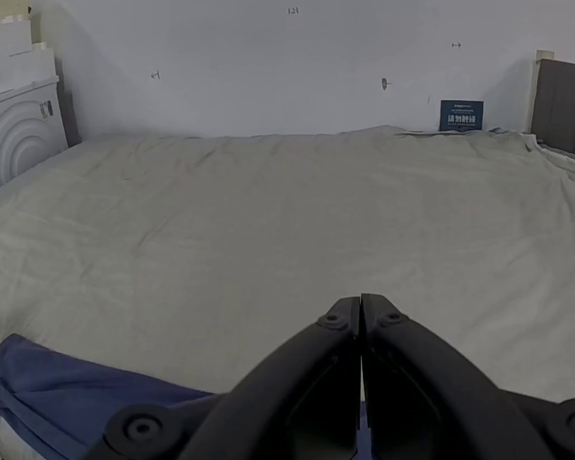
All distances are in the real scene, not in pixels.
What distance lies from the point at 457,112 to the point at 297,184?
2.467 feet

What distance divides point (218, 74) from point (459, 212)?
105.3cm

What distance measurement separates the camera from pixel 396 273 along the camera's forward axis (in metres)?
0.460

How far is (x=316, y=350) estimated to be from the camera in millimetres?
80

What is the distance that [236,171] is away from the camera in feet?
2.828

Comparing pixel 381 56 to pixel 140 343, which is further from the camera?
pixel 381 56

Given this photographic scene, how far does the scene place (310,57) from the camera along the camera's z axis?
103.8cm

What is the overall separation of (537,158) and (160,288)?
93.5cm

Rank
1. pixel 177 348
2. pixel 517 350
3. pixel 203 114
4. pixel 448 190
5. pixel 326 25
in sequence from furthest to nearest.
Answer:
pixel 203 114
pixel 326 25
pixel 448 190
pixel 177 348
pixel 517 350

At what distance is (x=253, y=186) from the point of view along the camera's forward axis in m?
0.765

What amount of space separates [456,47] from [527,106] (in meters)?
0.400

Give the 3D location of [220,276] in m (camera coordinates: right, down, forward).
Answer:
(-0.109, 0.077, 0.509)

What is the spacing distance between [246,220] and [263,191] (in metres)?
0.123

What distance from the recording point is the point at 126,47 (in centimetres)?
117.9

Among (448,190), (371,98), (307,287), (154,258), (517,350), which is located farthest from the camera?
(371,98)

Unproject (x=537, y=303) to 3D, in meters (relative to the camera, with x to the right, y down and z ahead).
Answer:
(0.338, 0.126, 0.342)

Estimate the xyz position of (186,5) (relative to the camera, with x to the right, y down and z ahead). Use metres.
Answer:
(-0.469, -0.859, 1.025)

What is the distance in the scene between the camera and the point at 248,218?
64.1cm

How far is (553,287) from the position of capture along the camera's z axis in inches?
13.72

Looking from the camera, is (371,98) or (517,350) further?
(371,98)

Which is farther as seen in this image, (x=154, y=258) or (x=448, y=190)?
(x=448, y=190)

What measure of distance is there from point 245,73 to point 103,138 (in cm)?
77.6

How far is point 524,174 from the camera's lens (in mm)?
609
